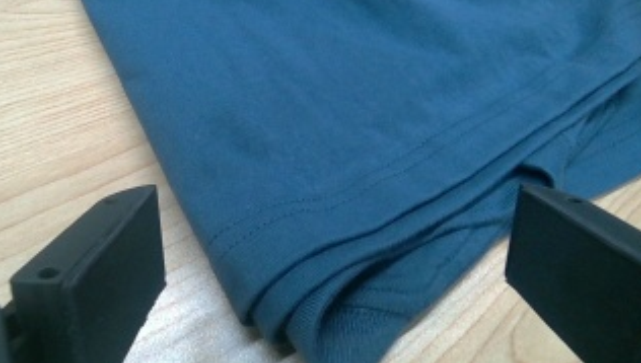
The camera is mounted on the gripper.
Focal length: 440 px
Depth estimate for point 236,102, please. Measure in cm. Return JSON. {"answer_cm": 16.1}
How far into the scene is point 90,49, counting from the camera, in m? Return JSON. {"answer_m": 0.188}
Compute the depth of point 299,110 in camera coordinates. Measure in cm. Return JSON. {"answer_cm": 16.5}
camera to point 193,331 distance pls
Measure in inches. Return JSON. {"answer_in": 5.2}
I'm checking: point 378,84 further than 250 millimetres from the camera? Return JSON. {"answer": false}
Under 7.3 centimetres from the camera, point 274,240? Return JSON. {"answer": false}
